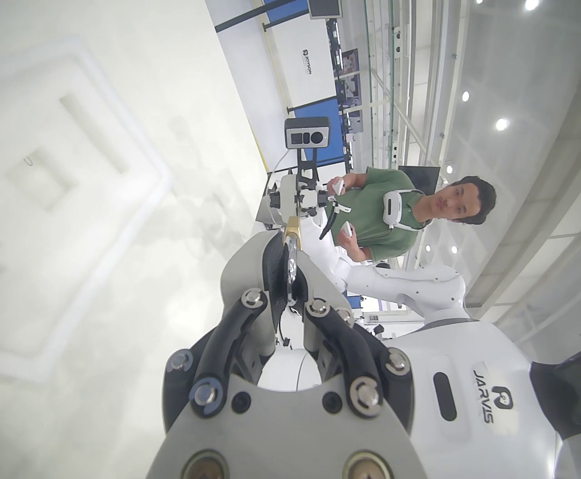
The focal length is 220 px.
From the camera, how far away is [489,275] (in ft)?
12.47

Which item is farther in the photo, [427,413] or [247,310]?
[427,413]

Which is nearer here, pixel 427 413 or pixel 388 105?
pixel 427 413

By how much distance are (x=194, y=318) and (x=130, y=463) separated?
226mm

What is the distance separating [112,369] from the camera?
26.7 cm

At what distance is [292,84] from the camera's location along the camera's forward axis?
3.60 metres

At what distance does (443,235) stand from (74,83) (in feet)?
19.52

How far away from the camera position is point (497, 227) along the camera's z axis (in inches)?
132.89

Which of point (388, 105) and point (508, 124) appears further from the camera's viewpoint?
point (388, 105)

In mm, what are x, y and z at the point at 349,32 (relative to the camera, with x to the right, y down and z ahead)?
(1274, -4318, 4072)

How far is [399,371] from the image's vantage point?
0.07 metres

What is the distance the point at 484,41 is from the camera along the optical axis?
9.213 ft

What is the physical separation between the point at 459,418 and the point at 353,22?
6.06 m

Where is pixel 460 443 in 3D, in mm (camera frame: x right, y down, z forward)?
(254, 284, 279)

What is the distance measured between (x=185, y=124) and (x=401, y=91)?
567.7 centimetres

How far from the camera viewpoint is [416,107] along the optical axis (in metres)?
4.48

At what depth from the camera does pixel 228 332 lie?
7.6 centimetres

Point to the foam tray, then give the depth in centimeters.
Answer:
(150, 181), 31.3 centimeters
